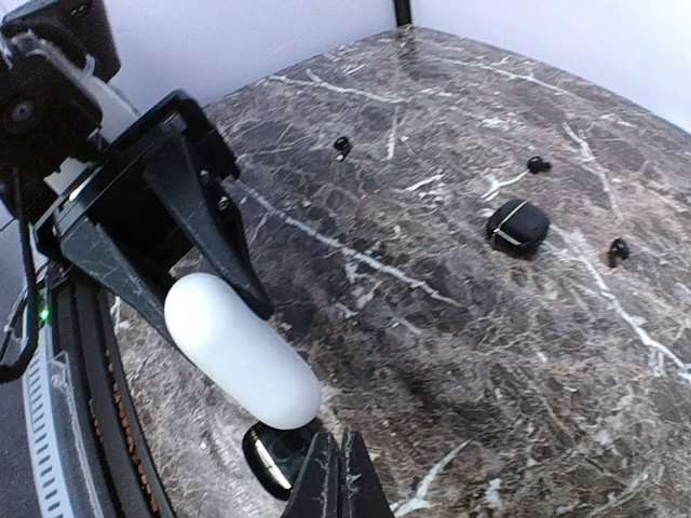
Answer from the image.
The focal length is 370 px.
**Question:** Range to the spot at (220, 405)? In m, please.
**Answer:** Approx. 0.234 m.

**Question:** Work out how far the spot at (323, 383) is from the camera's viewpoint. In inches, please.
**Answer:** Approx. 9.2 in.

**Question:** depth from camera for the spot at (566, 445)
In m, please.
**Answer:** Approx. 0.174 m.

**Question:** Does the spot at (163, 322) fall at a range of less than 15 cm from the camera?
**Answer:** Yes.

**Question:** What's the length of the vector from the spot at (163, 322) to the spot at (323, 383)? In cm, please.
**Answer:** Approx. 14.0 cm.

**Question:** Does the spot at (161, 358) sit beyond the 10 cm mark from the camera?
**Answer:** Yes.

